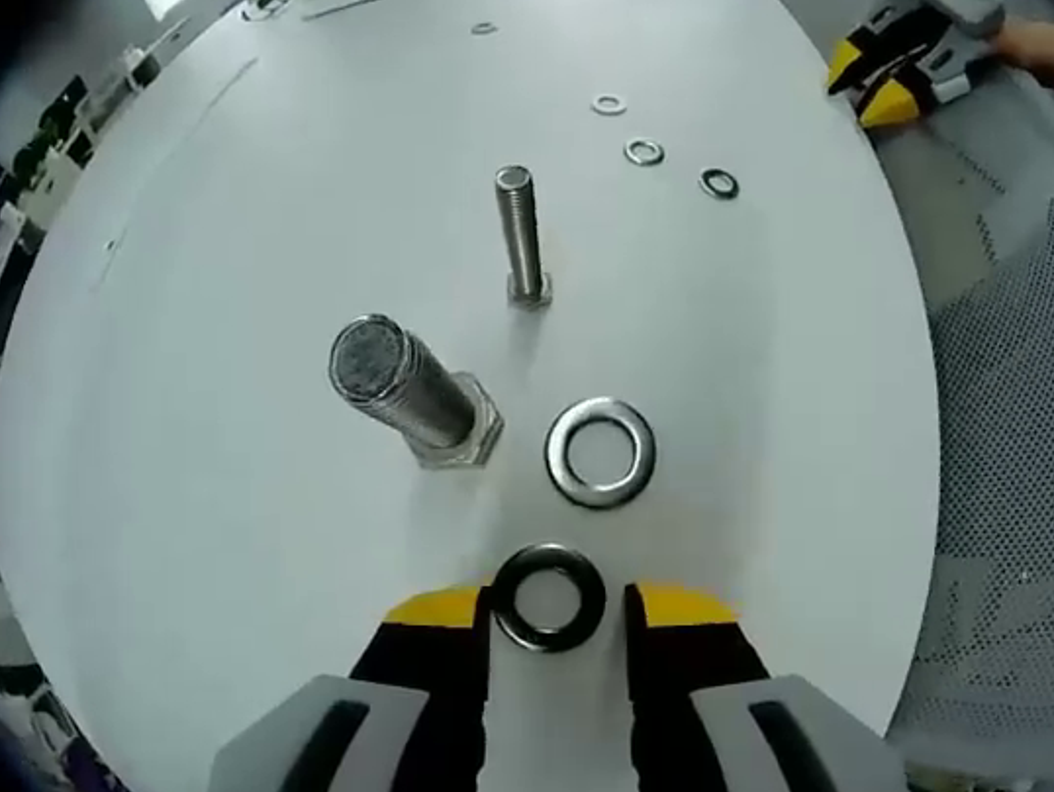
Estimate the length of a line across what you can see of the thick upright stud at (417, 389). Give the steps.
Physical size ≈ 1.8 cm
Opposite edges: (388, 426), (440, 362)
Apparent size = sqrt((440 - 388)^2 + (426 - 362)^2) = 82 px
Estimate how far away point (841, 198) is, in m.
0.164
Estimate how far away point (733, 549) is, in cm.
12.7
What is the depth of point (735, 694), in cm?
5.3
